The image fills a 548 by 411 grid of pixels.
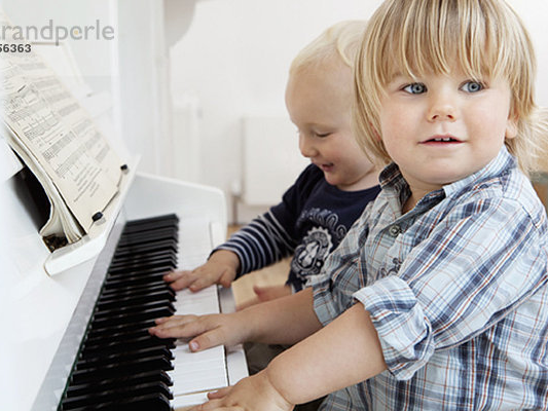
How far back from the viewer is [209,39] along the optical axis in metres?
2.51

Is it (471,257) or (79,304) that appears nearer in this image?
(471,257)

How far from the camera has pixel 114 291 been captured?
1011 mm

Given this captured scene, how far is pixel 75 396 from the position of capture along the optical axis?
0.70 m

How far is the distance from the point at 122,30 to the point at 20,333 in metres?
1.49

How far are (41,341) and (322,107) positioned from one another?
28.9 inches

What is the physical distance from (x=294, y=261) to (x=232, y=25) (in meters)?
1.45

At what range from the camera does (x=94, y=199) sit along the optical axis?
854 millimetres

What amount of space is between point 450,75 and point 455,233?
0.62 feet

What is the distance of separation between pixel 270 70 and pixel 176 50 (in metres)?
0.81

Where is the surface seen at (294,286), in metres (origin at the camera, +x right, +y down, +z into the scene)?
(0.04, 0.17, 1.23)

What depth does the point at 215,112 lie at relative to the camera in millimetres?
2823

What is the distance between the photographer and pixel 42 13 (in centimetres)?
141

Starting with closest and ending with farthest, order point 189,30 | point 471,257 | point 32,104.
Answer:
point 471,257 < point 32,104 < point 189,30

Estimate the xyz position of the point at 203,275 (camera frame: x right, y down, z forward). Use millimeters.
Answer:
(-128, 127, 1063)

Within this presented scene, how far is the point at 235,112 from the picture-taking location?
2747 mm

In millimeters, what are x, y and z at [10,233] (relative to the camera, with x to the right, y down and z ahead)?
(-231, 25, 517)

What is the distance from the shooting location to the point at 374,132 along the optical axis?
911 mm

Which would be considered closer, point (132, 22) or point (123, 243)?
point (123, 243)

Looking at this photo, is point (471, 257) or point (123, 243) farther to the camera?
point (123, 243)

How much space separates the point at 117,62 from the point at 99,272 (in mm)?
715

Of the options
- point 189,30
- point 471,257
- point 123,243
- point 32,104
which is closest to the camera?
point 471,257

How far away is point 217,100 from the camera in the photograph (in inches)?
112
